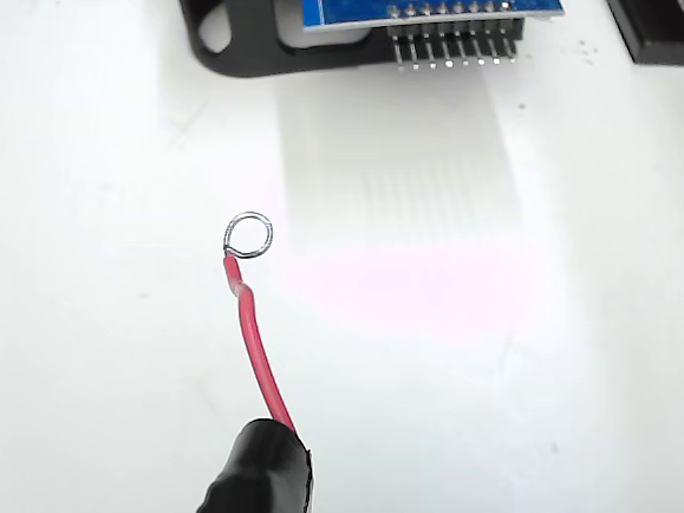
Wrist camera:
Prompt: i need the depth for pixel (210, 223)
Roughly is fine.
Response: About 31 centimeters from the camera.

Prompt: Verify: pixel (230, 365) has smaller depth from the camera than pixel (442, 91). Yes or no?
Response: Yes

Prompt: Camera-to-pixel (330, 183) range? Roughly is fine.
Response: Pixel (330, 183) sits about 32 centimeters away.

